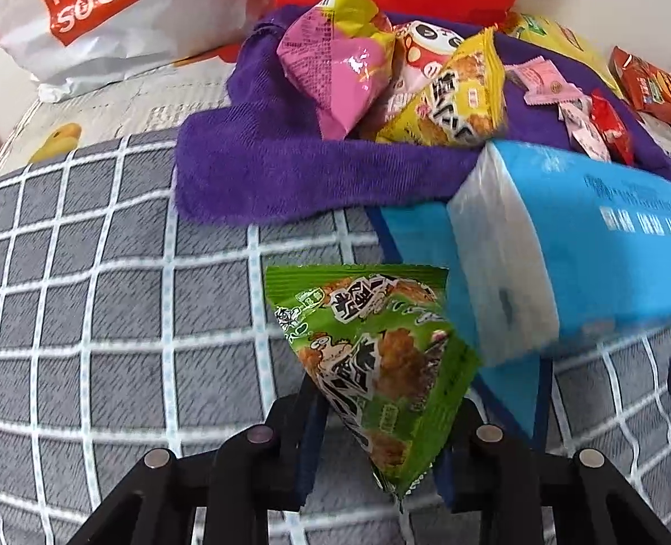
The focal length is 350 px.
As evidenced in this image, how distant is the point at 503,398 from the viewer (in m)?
0.129

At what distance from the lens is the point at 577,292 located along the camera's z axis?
0.307 feet

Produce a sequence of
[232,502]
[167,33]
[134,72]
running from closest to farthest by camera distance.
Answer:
[232,502] < [167,33] < [134,72]

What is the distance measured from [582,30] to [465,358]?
0.549 meters

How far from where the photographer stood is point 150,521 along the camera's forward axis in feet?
0.155

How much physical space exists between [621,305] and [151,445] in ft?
0.611

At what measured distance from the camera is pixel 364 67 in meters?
0.150

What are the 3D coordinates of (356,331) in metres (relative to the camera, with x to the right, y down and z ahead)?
(0.005, 0.015, 0.087)

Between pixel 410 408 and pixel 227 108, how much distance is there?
0.498 feet

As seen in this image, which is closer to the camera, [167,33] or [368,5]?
[368,5]

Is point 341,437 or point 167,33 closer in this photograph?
point 341,437

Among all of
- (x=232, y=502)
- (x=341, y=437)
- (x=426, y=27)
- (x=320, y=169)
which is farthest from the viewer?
(x=426, y=27)

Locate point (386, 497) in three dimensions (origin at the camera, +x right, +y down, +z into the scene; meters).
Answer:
(0.017, 0.084, 0.109)

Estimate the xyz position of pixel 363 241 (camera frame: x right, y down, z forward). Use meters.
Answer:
(0.013, -0.014, 0.160)

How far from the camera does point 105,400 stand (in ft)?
0.385

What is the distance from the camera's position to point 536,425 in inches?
4.85

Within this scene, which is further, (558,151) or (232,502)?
(558,151)

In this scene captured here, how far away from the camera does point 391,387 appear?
0.077m

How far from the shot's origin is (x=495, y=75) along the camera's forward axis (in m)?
0.117

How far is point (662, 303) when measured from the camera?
94 mm

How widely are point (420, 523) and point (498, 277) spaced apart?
0.333 feet

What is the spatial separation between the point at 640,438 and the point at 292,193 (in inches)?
8.69

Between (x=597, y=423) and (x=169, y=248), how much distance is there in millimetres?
226
